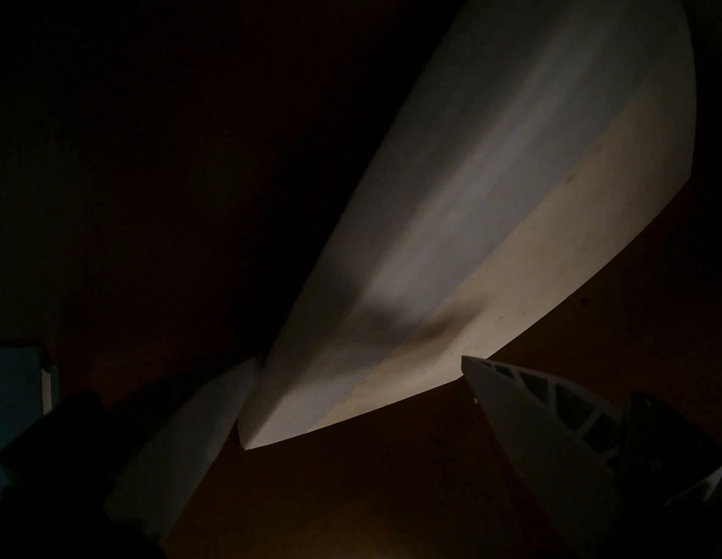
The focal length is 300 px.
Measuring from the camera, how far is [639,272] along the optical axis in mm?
161

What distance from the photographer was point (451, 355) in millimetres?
170

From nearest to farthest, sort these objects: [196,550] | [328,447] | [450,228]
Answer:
[450,228] → [196,550] → [328,447]

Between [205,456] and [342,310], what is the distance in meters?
0.059

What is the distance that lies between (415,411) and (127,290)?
0.207 meters

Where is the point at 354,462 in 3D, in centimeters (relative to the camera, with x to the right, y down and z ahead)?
(-0.5, 11.7, 17.9)

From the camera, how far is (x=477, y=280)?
0.092 meters

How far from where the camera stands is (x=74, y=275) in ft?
0.260

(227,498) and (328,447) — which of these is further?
(328,447)

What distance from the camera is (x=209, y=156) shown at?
68 millimetres

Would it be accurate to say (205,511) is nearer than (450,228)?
No

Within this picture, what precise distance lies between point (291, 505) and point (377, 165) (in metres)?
0.176

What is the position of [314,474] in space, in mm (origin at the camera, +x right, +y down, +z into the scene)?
(-28, 115, 162)

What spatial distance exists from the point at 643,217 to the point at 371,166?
0.555 ft

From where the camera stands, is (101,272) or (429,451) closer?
(101,272)

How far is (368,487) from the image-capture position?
0.570 feet

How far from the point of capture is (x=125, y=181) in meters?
0.064

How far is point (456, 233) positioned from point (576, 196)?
0.145ft

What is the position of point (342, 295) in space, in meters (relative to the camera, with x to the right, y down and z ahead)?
(-0.005, 0.004, 0.073)

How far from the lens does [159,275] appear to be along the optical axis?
97mm

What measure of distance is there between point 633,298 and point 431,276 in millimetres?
183

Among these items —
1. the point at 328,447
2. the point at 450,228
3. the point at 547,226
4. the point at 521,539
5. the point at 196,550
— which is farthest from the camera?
the point at 521,539

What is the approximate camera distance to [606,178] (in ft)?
0.249
